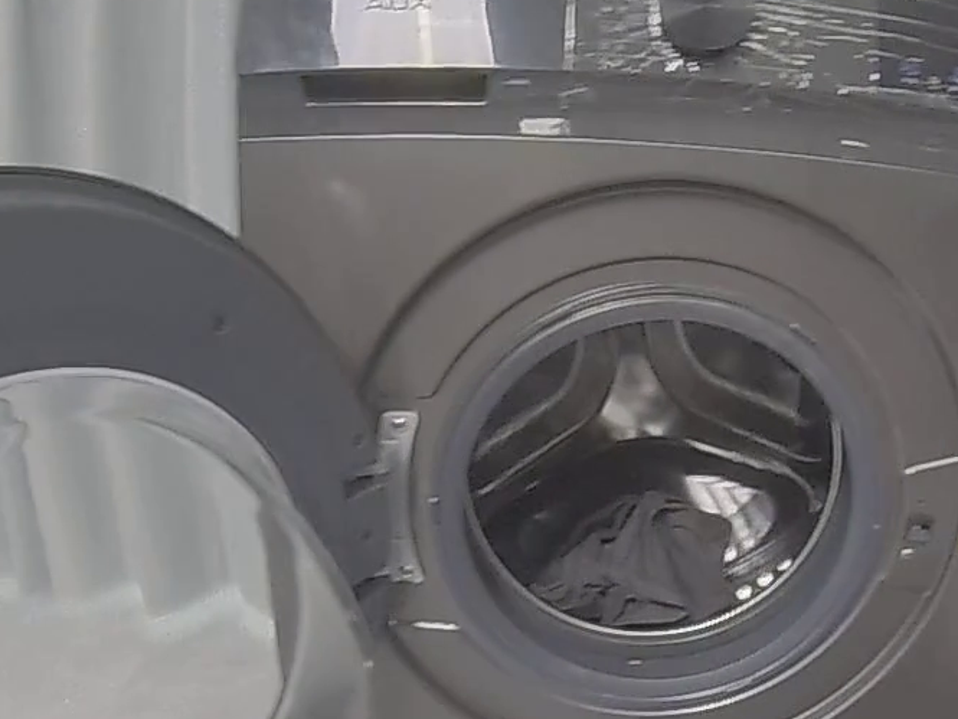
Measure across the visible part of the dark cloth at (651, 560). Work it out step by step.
True size ≈ 17.3 cm
Endpoints: (549, 560), (723, 560)
Apparent size = 723 - 549 = 174 px
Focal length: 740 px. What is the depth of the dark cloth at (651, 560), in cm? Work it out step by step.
Depth = focal length × true size / apparent size = 740 × 17.3 / 174 = 73.6 cm
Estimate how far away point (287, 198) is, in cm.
45.9
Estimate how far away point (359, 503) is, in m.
0.465
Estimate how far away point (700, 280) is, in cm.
47.3
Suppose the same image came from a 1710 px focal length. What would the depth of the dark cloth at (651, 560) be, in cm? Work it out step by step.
Depth = focal length × true size / apparent size = 1710 × 17.3 / 174 = 170.0 cm
